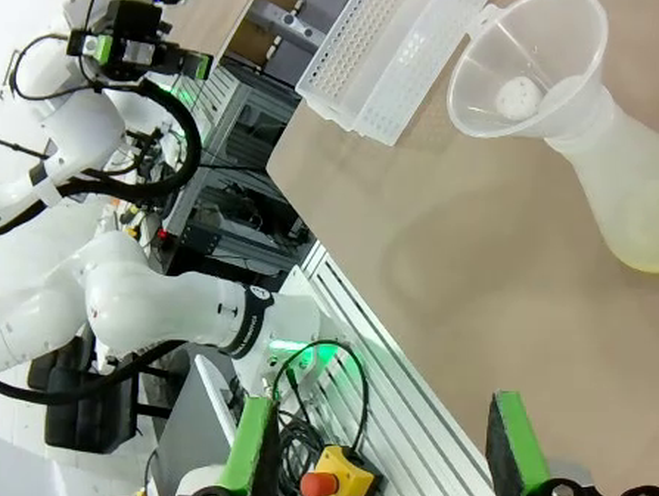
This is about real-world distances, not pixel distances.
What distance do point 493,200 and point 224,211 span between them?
72.58 inches

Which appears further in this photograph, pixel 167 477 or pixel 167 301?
pixel 167 477

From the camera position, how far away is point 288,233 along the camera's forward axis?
2.36m

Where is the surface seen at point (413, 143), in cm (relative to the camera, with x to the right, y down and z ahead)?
(10.3, -12.9, 65.0)

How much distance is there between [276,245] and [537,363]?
189.3 centimetres

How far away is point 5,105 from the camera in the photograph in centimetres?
326.4

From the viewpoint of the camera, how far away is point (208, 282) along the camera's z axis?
0.83 m

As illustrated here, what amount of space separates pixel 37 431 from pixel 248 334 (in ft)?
7.90

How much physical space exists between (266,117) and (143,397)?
1723 millimetres

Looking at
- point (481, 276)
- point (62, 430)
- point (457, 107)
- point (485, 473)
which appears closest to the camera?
point (457, 107)

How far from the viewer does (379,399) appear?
761mm

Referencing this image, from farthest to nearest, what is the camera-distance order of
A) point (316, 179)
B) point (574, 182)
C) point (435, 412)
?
point (316, 179) > point (435, 412) > point (574, 182)

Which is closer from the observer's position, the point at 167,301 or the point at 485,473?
the point at 485,473

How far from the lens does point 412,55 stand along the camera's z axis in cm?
63.1

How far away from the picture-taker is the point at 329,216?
0.75 m

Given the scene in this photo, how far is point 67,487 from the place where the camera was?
1150 millimetres

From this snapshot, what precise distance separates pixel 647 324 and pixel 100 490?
53.49 inches

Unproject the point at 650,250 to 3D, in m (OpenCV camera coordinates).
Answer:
(0.228, -0.001, 0.334)

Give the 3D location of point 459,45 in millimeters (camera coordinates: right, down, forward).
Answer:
(161, -260, 637)

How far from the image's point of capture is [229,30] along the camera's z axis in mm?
1543

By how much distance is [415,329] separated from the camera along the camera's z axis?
55.6cm

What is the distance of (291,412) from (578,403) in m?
0.58
